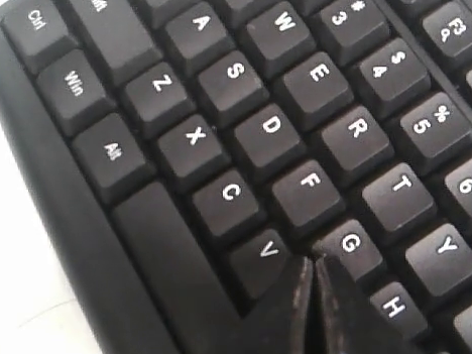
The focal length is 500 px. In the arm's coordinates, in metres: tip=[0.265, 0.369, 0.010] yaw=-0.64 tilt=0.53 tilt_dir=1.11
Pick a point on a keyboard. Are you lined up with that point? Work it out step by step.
Keyboard: at (214, 118)
Where the gripper would land: (314, 317)
Gap right in the picture ≈ -0.029 m
Gap up in the picture ≈ 0.053 m
Picture right, in the arm's axes = (cos(yaw), sin(yaw)) = (cos(-0.64), sin(-0.64)) = (0.802, -0.597)
Picture up, in the arm's axes = (-sin(yaw), cos(yaw)) = (0.597, 0.802)
Move = gap right * picture right + gap up * picture up = -0.029 * (0.802, -0.597) + 0.053 * (0.597, 0.802) = (0.008, 0.060) m
Target = tip + move = (0.265, 0.369) + (0.008, 0.060) = (0.273, 0.429) m
Distance to move = sqrt(0.008^2 + 0.060^2) = 0.061 m
Lined up (within 0.02 m)? 0.061 >= 0.02, so no
